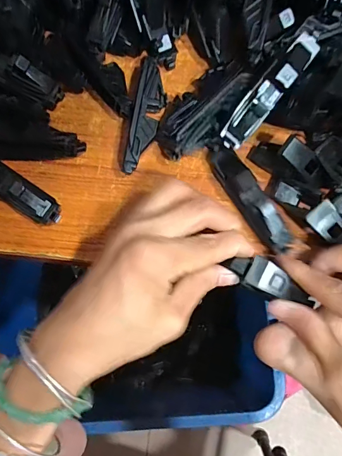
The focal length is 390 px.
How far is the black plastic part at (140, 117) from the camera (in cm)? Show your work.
Edge pixels: (153, 57), (128, 174)
Real size ≈ 7.8 cm
Size in the image = √((153 − 128)² + (174 − 57)²) = 120 px
Distance from the camera = focal length × real size ÷ size in the image = 390 × 7.8 ÷ 120 = 25.4 cm
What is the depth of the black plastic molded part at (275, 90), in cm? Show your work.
Edge pixels: (313, 35), (224, 145)
Real size ≈ 8.5 cm
Size in the image = √((313 − 224)² + (145 − 35)²) = 141 px
Distance from the camera = focal length × real size ÷ size in the image = 390 × 8.5 ÷ 141 = 23.5 cm
